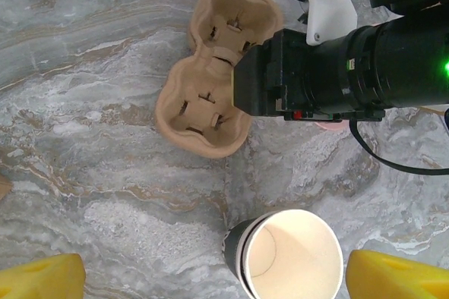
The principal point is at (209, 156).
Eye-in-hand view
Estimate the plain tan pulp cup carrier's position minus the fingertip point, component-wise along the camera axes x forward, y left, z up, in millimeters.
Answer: (275, 10, 86)
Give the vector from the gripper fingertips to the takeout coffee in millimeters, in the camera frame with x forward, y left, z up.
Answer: (214, -82, -87)
